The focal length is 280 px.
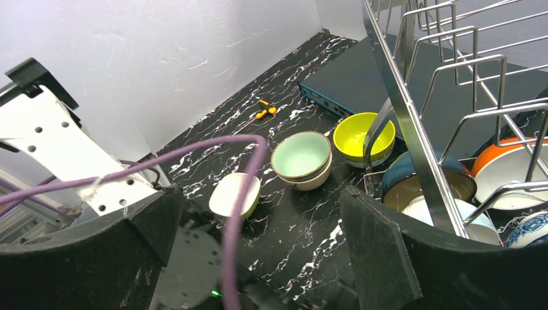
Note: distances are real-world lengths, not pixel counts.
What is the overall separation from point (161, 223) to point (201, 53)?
765 millimetres

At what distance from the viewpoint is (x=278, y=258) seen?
19.91 inches

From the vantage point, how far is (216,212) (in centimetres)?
56.5

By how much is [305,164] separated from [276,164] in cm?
5.9

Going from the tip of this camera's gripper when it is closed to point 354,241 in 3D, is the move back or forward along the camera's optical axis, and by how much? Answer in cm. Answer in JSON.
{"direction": "back", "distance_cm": 2.7}

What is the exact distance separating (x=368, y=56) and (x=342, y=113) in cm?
19.8

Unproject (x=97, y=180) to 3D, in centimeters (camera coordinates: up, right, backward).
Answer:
(-2.2, -17.4, -27.5)

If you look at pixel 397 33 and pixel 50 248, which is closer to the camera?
pixel 50 248

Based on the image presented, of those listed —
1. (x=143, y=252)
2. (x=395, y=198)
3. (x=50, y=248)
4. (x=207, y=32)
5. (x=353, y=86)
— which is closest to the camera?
(x=50, y=248)

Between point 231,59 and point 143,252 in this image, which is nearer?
point 143,252

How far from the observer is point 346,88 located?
68.5cm

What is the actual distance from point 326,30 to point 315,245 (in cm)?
80.9

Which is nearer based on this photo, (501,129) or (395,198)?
(395,198)

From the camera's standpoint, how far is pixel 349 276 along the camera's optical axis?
44.9 centimetres

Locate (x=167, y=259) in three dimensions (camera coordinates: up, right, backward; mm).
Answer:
(-46, -48, -126)

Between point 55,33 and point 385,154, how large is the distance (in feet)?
2.34

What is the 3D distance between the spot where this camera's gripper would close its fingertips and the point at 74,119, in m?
0.27

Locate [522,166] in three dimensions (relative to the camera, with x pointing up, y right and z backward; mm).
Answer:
(-11, 332, -370)

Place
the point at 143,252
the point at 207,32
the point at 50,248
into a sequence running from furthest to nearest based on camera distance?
the point at 207,32, the point at 143,252, the point at 50,248

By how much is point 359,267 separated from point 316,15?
3.401 ft

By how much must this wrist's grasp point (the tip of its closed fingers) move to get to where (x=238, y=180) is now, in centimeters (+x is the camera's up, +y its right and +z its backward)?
(-3.1, -6.9, -45.4)

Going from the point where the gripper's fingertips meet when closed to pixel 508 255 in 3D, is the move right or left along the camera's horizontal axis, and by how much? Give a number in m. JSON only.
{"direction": "right", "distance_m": 0.045}

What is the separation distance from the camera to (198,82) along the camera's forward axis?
828mm

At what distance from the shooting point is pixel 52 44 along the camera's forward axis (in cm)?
59.0

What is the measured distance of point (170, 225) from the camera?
13.0 centimetres

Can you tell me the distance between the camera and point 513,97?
51.8cm

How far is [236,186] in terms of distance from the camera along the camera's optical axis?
1.966 ft
